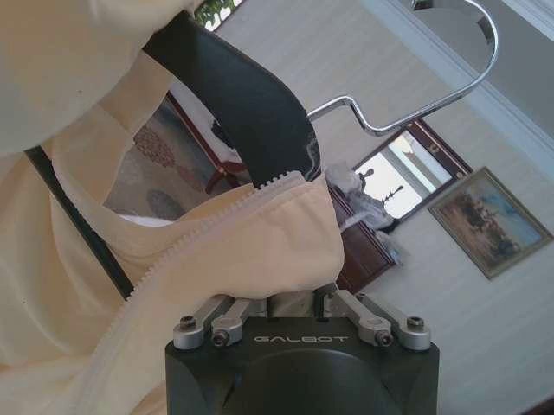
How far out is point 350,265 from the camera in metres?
2.86

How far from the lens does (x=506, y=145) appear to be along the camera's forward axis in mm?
2996

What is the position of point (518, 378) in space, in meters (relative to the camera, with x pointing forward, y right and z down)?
(2.855, 2.087, 1.441)

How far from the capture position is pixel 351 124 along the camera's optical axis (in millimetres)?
3456

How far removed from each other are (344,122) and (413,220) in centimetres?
120.9

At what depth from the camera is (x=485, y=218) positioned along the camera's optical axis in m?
3.00

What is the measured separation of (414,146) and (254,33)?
88.56 inches

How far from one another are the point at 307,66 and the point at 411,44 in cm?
105.4

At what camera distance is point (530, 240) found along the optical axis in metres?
2.88

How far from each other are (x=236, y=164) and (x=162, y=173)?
0.68m

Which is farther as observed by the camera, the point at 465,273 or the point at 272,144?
the point at 465,273

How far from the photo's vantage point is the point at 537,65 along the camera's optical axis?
2.37m

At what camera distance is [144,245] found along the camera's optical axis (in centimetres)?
18.0

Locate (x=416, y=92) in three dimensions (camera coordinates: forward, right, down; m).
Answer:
(3.281, 1.403, -1.134)

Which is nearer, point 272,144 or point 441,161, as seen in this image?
point 272,144

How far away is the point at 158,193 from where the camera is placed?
2.35 metres

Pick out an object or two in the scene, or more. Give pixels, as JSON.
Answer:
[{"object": "black clothes hanger", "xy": [251, 104]}]

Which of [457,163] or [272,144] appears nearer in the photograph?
[272,144]
